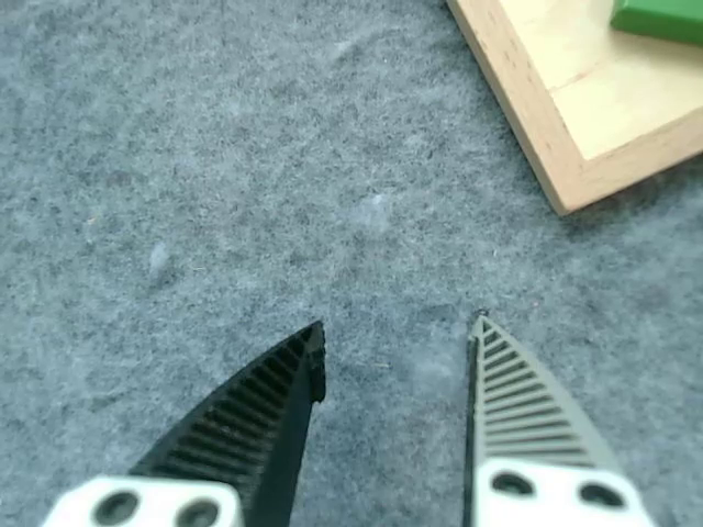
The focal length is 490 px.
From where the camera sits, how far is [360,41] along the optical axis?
0.141 metres

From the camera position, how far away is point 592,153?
0.397 feet

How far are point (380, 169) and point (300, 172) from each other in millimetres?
23

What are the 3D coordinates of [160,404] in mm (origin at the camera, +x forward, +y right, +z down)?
(145, -55, 40)

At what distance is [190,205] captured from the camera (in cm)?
14.7

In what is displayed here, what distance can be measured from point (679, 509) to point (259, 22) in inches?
6.72

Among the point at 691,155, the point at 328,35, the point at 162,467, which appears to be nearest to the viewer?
the point at 162,467

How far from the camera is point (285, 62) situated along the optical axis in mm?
144

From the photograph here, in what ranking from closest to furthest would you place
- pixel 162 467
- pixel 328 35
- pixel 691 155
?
pixel 162 467 → pixel 691 155 → pixel 328 35

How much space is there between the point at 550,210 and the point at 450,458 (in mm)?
70

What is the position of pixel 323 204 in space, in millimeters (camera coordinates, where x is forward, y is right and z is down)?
(140, -8, -17)

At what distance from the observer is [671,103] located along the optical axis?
4.74 inches

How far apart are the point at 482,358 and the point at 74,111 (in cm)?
14.1

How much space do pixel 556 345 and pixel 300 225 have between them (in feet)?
0.247

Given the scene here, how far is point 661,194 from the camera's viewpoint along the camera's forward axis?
126 mm

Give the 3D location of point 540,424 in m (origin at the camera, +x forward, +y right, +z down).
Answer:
(0.088, 0.033, 0.028)

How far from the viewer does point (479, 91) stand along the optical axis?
0.442 ft

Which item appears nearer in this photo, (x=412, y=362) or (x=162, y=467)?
(x=162, y=467)

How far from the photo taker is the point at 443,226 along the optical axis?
0.134m

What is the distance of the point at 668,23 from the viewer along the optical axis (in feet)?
0.391

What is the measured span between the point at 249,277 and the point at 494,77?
8.5 centimetres

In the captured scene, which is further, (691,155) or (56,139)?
(56,139)
